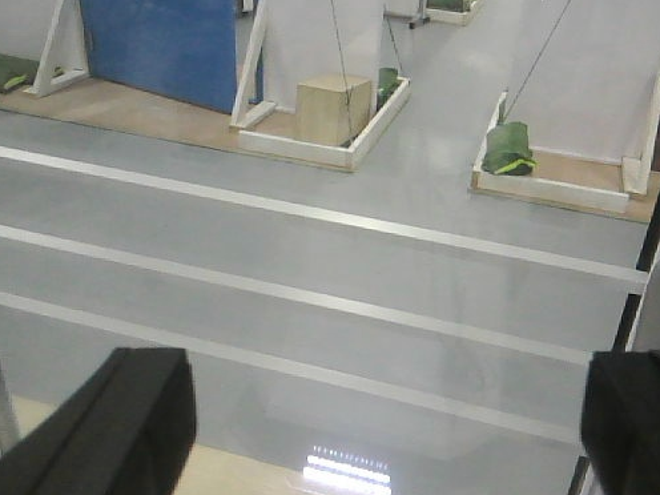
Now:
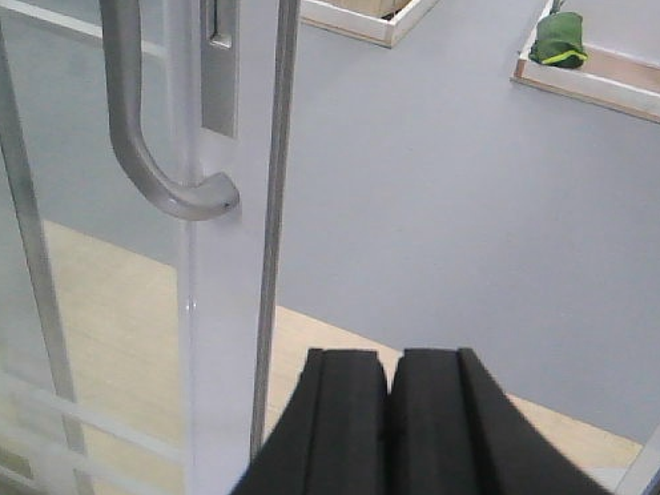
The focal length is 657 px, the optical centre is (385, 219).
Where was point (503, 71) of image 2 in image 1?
[460, 183]
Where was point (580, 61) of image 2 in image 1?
[530, 168]
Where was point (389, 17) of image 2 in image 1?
[347, 145]
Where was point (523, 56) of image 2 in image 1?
[477, 168]
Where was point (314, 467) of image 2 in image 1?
on the gripper
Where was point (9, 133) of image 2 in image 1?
[4, 385]
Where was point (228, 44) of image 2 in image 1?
moved
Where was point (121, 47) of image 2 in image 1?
moved
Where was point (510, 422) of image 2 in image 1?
on the gripper
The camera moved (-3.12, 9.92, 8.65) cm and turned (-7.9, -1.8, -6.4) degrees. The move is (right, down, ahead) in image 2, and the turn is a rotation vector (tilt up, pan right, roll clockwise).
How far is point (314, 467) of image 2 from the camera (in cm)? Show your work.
Match in image 1: it moves with the camera, so can't triangulate
Depth ≈ 8.3 cm
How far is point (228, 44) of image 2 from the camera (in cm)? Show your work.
Match in image 1: it moved, so can't triangulate
Depth ≈ 41.3 cm
